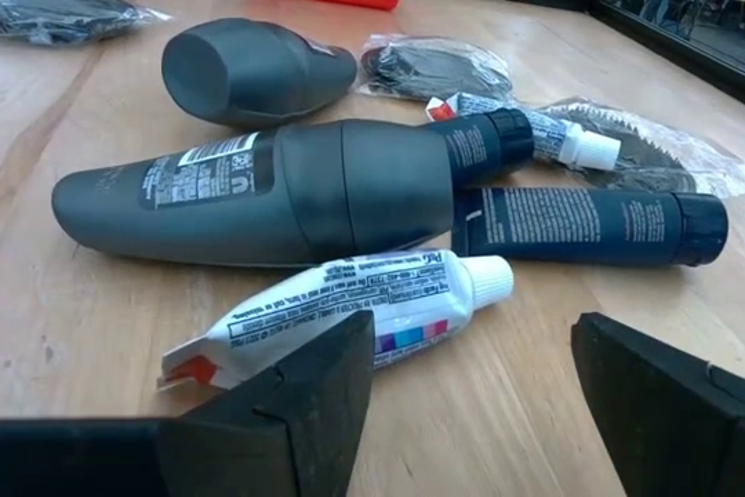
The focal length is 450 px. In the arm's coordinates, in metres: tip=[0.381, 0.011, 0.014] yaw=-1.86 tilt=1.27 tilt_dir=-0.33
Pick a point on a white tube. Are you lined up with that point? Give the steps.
White tube: pixel (421, 289)
Where the gripper would land, going straight down: (451, 400)
Error right in the picture ≈ -0.013 m
Error up in the picture ≈ 0.015 m
Picture right, in the arm's axes = (cos(yaw), sin(yaw)) = (cos(-1.86), sin(-1.86)) = (-0.285, -0.958)
Picture up, in the arm's axes = (-sin(yaw), cos(yaw)) = (0.958, -0.285)
Move = error right × picture right + error up × picture up = -0.013 × (-0.285, -0.958) + 0.015 × (0.958, -0.285) = (0.018, 0.008) m
New position = tip + move = (0.381, 0.011) + (0.018, 0.008) = (0.399, 0.019) m
Distance to move = √(0.018² + 0.008²) = 0.01970 m
Lined up (within 0.02 m)? 0.01970 < 0.02, so yes
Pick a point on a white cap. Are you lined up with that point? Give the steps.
White cap: pixel (489, 268)
Where the gripper would land, going straight down: (451, 400)
Error right in the picture ≈ 0.009 m
Error up in the picture ≈ 0.035 m
Picture right, in the arm's axes = (cos(yaw), sin(yaw)) = (cos(-1.86), sin(-1.86)) = (-0.285, -0.958)
Picture up, in the arm's axes = (-sin(yaw), cos(yaw)) = (0.958, -0.285)
Move = error right × picture right + error up × picture up = 0.009 × (-0.285, -0.958) + 0.035 × (0.958, -0.285) = (0.031, -0.019) m
New position = tip + move = (0.381, 0.011) + (0.031, -0.019) = (0.412, -0.008) m
Distance to move = √(0.031² + (-0.019)²) = 0.036 m
Lined up (within 0.02 m)? 0.036 ≥ 0.02, so no
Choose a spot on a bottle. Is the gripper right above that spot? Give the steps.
Bottle: pixel (562, 225)
Where the gripper would land, going straight down: (451, 400)
Error right in the picture ≈ 0.041 m
Error up in the picture ≈ 0.066 m
Picture right, in the arm's axes = (cos(yaw), sin(yaw)) = (cos(-1.86), sin(-1.86)) = (-0.285, -0.958)
Picture up, in the arm's axes = (-sin(yaw), cos(yaw)) = (0.958, -0.285)
Move = error right × picture right + error up × picture up = 0.041 × (-0.285, -0.958) + 0.066 × (0.958, -0.285) = (0.052, -0.058) m
New position = tip + move = (0.381, 0.011) + (0.052, -0.058) = (0.433, -0.047) m
Distance to move = √(0.052² + (-0.058)²) = 0.078 m
Lined up (within 0.02 m)? 0.078 ≥ 0.02, so no
